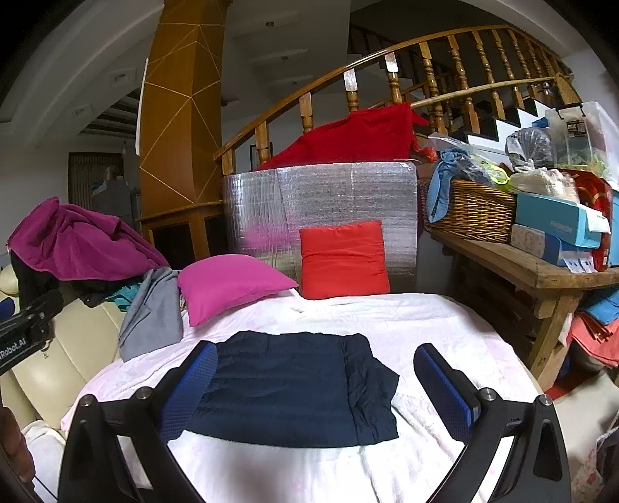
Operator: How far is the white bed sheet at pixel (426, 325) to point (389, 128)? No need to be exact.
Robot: 941 mm
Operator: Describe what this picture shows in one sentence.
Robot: Two black gripper arms reach toward a folded dark garment on a white sheet, with cushions and piled clothes around it, a cluttered wooden table on the right and a curved staircase behind.
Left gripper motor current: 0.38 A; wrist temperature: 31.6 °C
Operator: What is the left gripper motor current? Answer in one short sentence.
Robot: The left gripper motor current is 0.38 A.
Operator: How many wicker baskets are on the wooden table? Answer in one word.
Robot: One
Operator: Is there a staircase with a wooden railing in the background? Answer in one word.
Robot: Yes
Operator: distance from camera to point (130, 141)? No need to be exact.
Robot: 3185 mm
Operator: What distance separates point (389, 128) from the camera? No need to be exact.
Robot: 993 mm
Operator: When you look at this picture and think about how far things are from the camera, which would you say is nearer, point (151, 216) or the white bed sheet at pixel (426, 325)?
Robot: the white bed sheet at pixel (426, 325)
